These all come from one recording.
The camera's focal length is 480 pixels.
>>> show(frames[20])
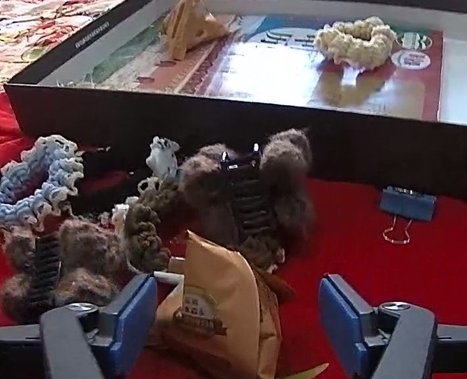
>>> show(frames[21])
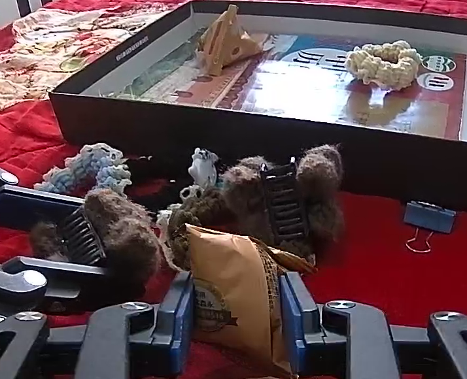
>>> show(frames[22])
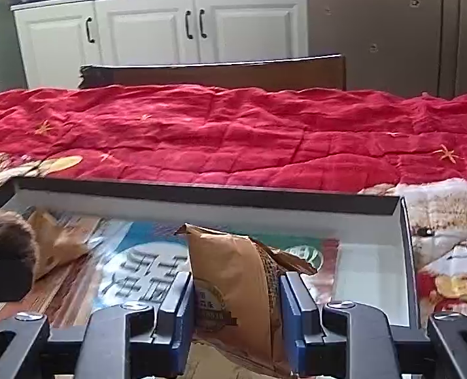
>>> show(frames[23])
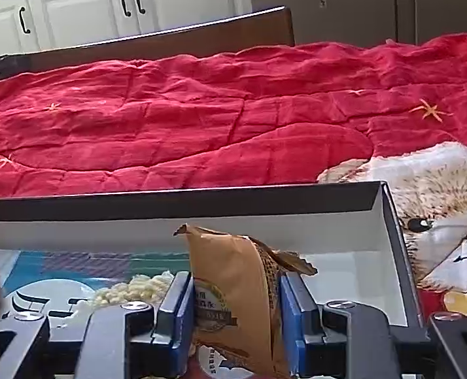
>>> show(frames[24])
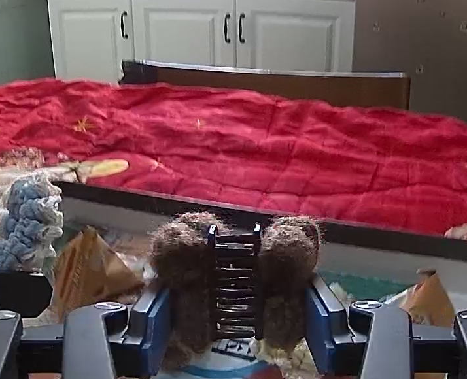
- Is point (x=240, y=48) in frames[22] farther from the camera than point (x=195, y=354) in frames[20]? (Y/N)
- Y
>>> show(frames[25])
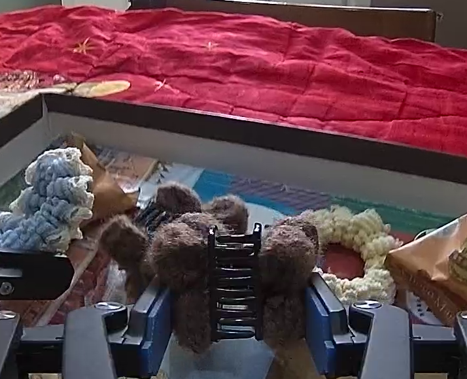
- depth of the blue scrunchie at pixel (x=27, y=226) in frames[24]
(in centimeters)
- 18.3 cm
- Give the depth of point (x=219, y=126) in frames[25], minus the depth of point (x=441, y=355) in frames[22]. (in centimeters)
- 18.8 cm
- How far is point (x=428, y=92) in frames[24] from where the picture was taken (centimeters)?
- 128.0 cm
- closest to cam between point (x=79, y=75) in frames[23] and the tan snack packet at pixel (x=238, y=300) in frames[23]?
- The tan snack packet at pixel (x=238, y=300) in frames[23]
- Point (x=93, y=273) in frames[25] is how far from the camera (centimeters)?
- 21.0 cm
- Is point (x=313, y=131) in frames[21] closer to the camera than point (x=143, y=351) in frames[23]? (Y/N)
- N
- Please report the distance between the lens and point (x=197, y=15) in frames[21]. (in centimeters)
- 47.3 cm
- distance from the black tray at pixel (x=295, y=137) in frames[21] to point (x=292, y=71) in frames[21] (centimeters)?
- 14.2 cm
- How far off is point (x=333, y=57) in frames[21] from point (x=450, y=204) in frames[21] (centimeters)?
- 20.1 cm
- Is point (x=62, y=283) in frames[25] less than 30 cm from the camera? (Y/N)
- Y
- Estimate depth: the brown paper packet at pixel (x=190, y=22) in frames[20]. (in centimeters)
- 36.4 cm
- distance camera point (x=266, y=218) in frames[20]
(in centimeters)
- 20.4 cm
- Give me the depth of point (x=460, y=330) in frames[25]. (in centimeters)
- 8.2 cm
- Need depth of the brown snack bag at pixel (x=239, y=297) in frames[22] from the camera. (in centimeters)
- 13.5 cm
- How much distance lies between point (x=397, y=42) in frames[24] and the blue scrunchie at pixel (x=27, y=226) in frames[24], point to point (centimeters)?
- 127.0 cm
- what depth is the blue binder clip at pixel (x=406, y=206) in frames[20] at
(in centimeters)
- 22.0 cm
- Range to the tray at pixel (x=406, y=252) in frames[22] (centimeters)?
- 27.6 cm
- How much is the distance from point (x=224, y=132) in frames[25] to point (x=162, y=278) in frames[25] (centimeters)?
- 14.8 cm
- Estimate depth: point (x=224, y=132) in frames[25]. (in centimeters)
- 26.6 cm
